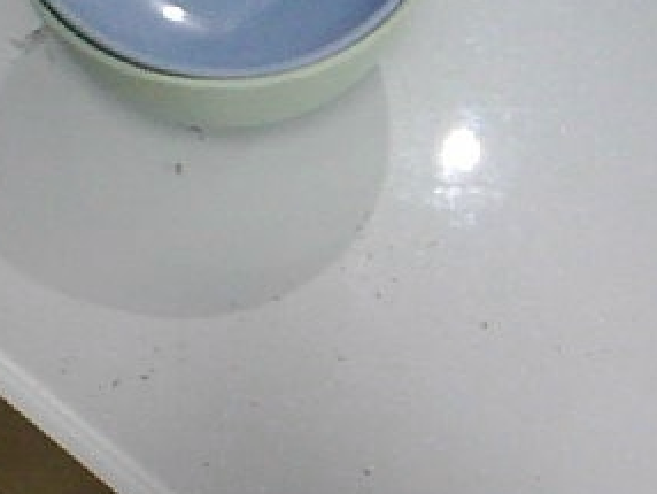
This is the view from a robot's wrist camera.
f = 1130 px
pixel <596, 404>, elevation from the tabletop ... 0 centimeters
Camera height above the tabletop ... 33 centimeters
